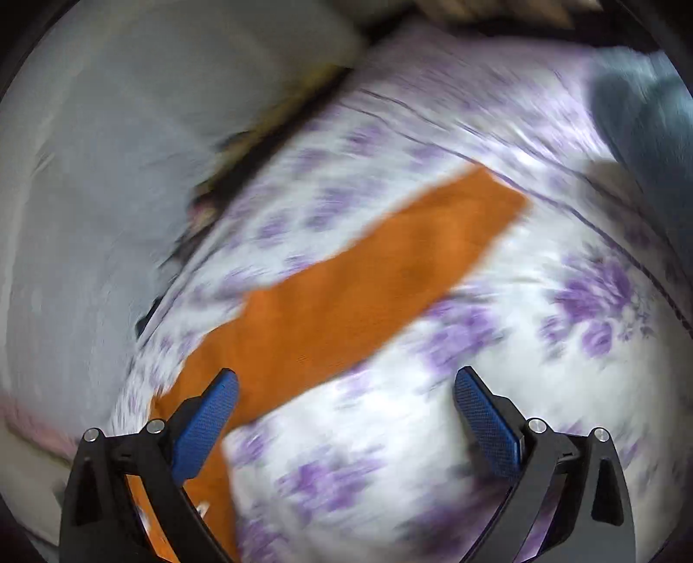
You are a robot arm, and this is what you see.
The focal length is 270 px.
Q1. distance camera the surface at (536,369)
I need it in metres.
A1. 0.088m

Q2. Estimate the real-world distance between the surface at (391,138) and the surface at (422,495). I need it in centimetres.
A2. 29.9cm

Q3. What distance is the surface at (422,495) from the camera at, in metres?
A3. 0.090m

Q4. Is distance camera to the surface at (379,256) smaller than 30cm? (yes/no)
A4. yes

